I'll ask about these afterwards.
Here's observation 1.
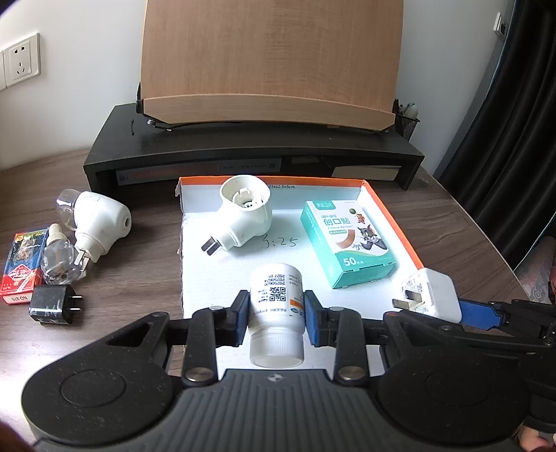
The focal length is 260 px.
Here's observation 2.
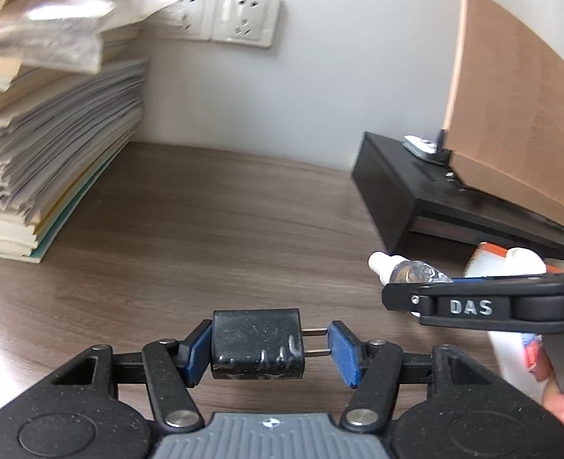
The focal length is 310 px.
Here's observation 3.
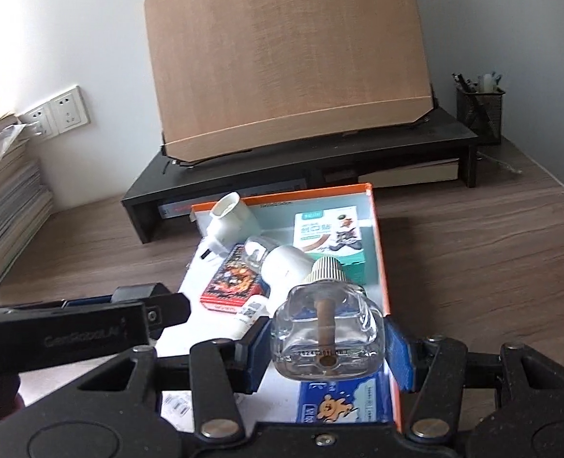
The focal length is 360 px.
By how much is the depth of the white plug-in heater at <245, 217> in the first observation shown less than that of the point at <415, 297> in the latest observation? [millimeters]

82 millimetres

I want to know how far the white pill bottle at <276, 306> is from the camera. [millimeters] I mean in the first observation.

128 millimetres

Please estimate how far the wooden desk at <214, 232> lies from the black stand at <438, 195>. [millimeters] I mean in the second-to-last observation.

235 millimetres

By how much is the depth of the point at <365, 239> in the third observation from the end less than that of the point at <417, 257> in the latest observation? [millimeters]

97 millimetres

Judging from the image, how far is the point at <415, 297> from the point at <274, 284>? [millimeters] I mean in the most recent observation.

134 millimetres

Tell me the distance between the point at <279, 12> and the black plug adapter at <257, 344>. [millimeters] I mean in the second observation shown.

412 millimetres

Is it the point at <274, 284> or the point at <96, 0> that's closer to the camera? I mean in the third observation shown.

the point at <274, 284>

